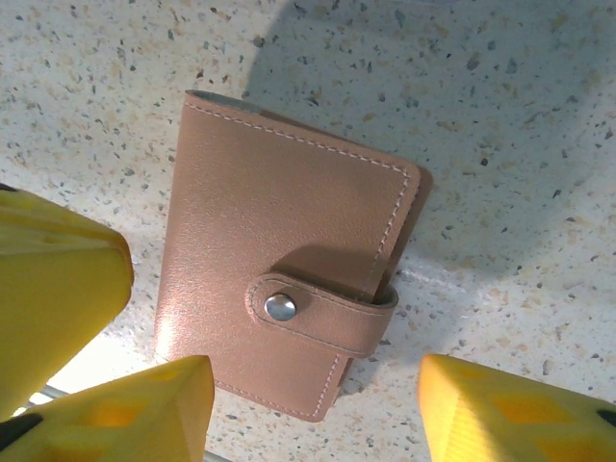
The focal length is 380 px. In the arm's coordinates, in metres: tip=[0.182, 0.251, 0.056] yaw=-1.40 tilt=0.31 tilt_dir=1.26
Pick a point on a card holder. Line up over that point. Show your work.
Card holder: pixel (279, 289)
Where the gripper would land: (335, 324)
Error right in the image ≈ -0.017 m
Error up in the image ≈ 0.011 m
Image right, in the arm's axes = (cos(yaw), sin(yaw)) = (cos(-1.40), sin(-1.40)) = (0.170, -0.985)
Image up, in the arm's axes = (-sin(yaw), cos(yaw)) = (0.985, 0.170)
Move = error right × image right + error up × image up = -0.017 × (0.170, -0.985) + 0.011 × (0.985, 0.170) = (0.008, 0.019) m
Goal = tip + move = (0.182, 0.251) + (0.008, 0.019) = (0.190, 0.270) m
Length of the move = √(0.008² + 0.019²) = 0.021 m
Lined up before moving (within 0.02 m)? 0.021 ≥ 0.02, so no
